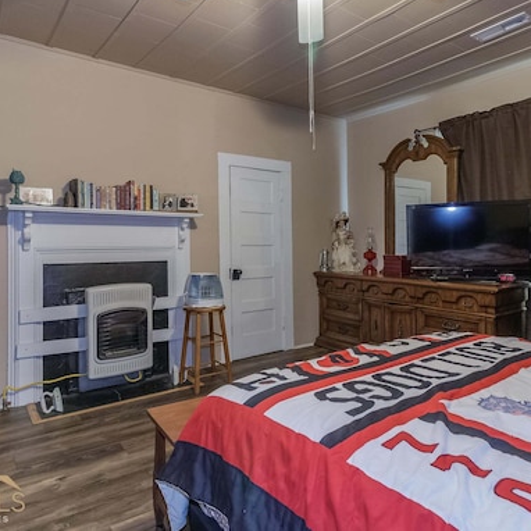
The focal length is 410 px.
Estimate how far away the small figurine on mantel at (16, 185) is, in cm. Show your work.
Endpoints: (16, 169), (16, 204)
True span ≈ 24.2 cm
Span in pixels = 204 - 169 = 35 px
Depth = focal length * true span / span in pixels = 410 * 24.2 / 35 = 283.5 cm
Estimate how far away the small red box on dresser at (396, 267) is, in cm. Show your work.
Endpoints: (383, 266), (411, 266)
True span ≈ 25.2 cm
Span in pixels = 411 - 383 = 28 px
Depth = focal length * true span / span in pixels = 410 * 25.2 / 28 = 369.0 cm
